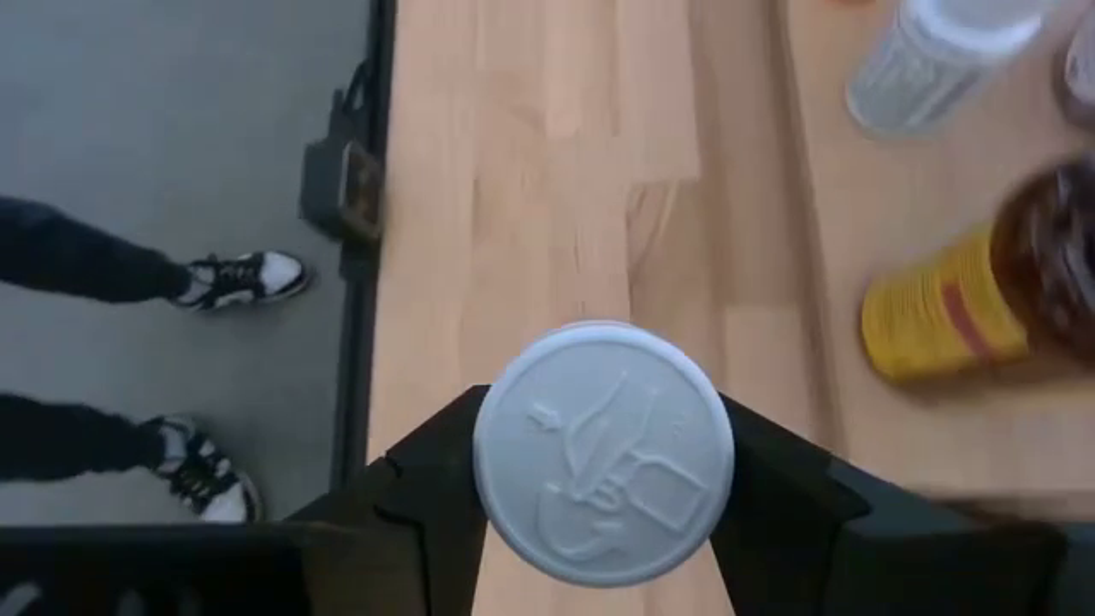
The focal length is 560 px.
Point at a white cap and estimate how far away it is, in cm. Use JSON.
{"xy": [603, 425], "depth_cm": 8.0}
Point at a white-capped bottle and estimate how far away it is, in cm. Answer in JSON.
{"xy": [955, 40], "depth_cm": 21.6}
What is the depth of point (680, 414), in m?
0.080
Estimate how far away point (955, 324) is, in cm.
18.6
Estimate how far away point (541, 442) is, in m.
0.080
